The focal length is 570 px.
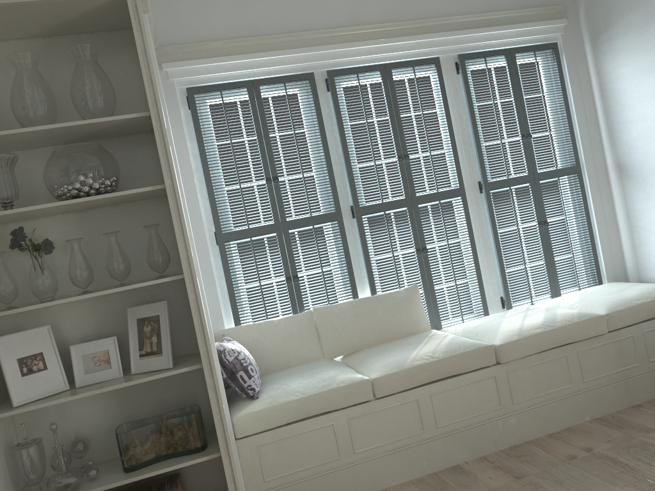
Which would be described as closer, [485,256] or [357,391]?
[357,391]

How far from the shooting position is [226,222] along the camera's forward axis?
3.76 meters

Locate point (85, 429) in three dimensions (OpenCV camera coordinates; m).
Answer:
(-1.15, 0.88, 2.71)

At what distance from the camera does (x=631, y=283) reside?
13.5 ft

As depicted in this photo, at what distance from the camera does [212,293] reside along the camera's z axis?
3.68 metres

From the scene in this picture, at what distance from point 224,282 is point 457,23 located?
2.53m

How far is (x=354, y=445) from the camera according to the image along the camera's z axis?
122 inches

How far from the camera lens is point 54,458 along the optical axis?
8.37ft

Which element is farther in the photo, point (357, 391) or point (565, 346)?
point (565, 346)

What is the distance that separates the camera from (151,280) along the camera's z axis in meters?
2.48

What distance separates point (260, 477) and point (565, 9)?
4.03m

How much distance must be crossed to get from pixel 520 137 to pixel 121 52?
9.48 ft

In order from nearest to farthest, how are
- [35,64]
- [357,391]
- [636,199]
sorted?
[35,64]
[357,391]
[636,199]

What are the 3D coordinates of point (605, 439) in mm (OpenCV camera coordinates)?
(1564, 1093, 3192)

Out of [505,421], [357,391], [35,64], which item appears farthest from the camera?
[505,421]

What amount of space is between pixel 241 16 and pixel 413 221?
5.96 feet

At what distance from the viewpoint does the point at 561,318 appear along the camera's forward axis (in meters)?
3.51

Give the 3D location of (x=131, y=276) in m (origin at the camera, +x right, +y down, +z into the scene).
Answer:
(-0.96, 0.15, 2.78)

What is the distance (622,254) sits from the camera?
4493 mm

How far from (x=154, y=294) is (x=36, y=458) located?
86 centimetres

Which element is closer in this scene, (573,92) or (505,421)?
(505,421)

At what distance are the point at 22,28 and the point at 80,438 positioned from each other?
1.91 m

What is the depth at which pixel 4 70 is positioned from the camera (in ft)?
8.72
